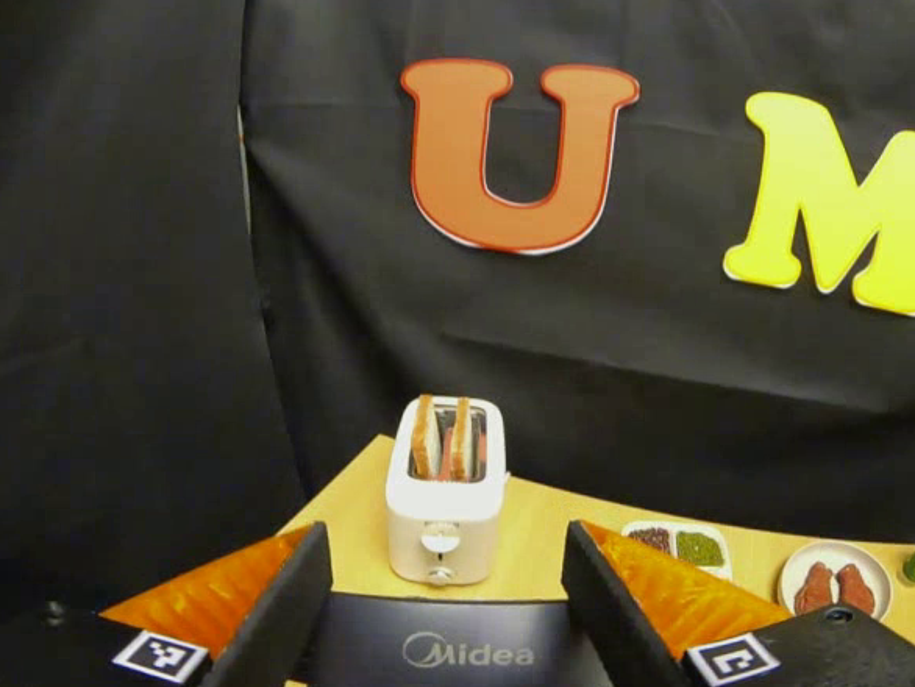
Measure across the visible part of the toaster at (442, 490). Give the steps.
Real size: about 10.9 cm
Edge pixels: (386, 482), (504, 500)
Apparent size = sqrt((504 - 386)^2 + (500 - 482)^2) = 119 px
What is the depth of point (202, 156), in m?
0.624
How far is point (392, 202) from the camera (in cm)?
67.5
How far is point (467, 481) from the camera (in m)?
0.451
